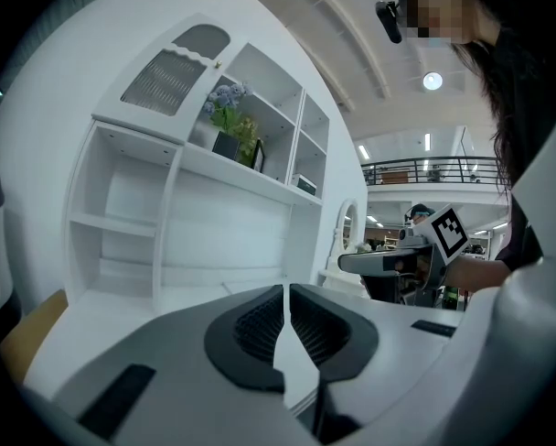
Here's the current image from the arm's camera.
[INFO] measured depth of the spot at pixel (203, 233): 60.5 cm
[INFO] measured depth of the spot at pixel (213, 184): 61.5 cm
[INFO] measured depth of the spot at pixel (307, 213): 83.3 cm
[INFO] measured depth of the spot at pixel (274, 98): 70.9 cm
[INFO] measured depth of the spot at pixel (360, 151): 471.6 cm
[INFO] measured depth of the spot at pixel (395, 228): 491.3 cm
